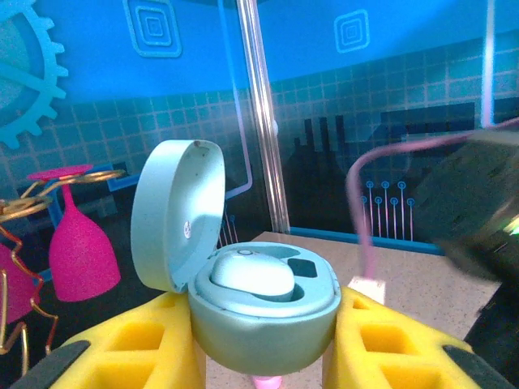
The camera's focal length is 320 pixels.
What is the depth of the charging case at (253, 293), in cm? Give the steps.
True size ≈ 5.7 cm
Edge pixels: (141, 175), (316, 360)
Apparent size = sqrt((316 - 141)^2 + (360 - 175)^2) = 255 px
Distance = focal length * true size / apparent size = 320 * 5.7 / 255 = 7.2 cm
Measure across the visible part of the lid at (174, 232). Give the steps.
True size ≈ 3.6 cm
Edge pixels: (166, 290), (187, 140)
Apparent size = sqrt((187 - 166)^2 + (290 - 140)^2) = 151 px
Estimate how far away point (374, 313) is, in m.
0.072
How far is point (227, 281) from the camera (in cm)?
7.6
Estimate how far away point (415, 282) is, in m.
0.566
